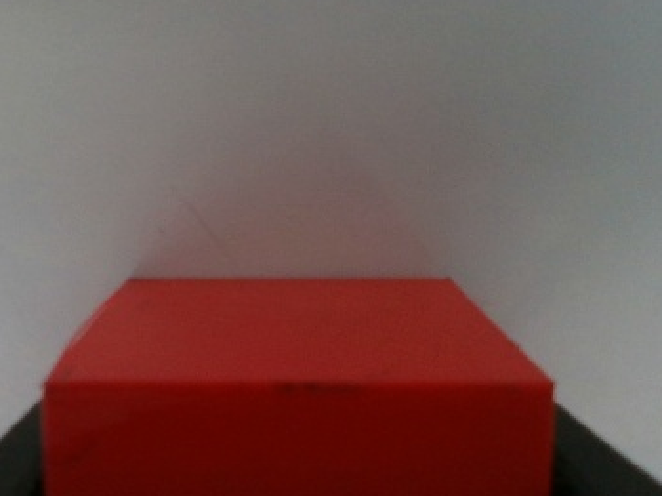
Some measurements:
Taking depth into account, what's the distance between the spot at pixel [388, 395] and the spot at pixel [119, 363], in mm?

28 millimeters

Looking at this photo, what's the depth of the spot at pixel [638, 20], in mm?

130 millimeters

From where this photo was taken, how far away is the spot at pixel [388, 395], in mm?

85 millimeters

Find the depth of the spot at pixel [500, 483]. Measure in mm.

87 millimeters

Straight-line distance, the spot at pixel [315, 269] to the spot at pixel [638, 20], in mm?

59 millimeters

